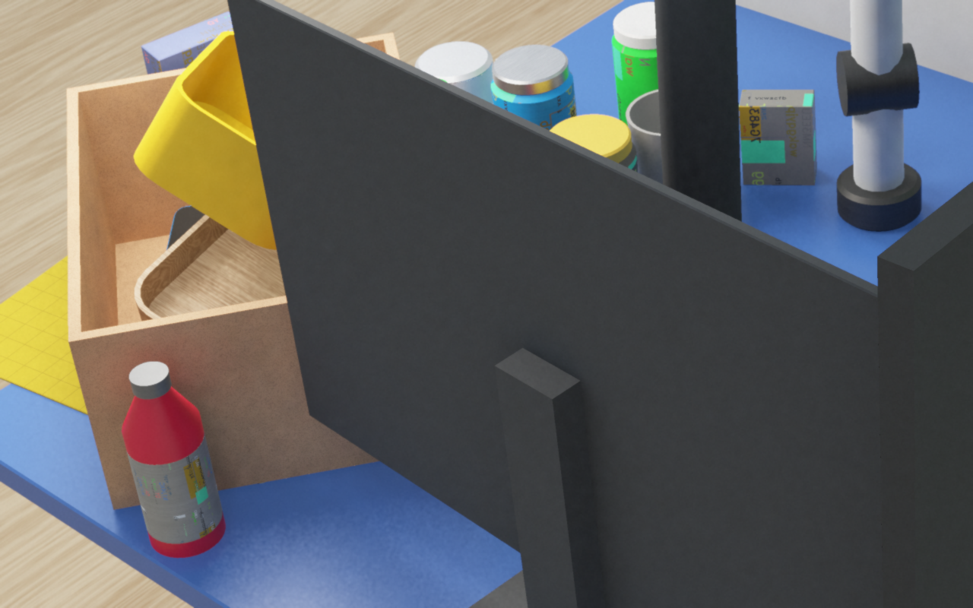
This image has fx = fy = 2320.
Prompt: I need the width of the bottle at pixel (171, 466).
[1] 0.06 m
[2] 0.10 m
Response: 1

Prompt: Out of the bottle at pixel (171, 466) and the box at pixel (778, 137), which one is the farther away?
[1] the box
[2] the bottle
Response: 1

